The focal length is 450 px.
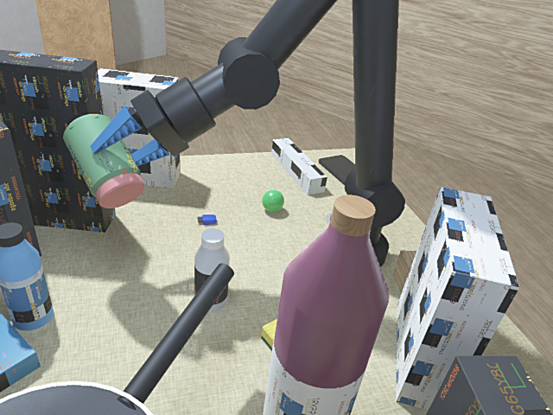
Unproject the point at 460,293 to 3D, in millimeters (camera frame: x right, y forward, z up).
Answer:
(180, 436, -84)

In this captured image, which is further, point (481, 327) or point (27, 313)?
point (27, 313)

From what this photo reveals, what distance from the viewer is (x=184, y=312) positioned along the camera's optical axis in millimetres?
459

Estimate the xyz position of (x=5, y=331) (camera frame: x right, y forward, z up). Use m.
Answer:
(-0.327, 0.539, -0.150)

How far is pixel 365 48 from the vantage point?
1.793 ft

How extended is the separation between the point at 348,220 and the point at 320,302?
67 mm

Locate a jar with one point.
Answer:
[104, 166]

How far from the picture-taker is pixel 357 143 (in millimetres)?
639

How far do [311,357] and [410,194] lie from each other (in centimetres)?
243.0

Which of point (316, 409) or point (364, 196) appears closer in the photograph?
point (316, 409)

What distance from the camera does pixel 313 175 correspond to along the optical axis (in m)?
0.909

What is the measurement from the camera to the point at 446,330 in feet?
1.528

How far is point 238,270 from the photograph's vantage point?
71.0 centimetres

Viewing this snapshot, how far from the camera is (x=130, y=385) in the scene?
0.404 metres

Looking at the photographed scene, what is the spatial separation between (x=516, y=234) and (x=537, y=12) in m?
1.248

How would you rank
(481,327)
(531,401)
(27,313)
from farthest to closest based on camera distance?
(27,313)
(481,327)
(531,401)

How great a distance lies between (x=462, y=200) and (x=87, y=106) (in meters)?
0.517

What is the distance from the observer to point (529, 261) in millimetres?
2223
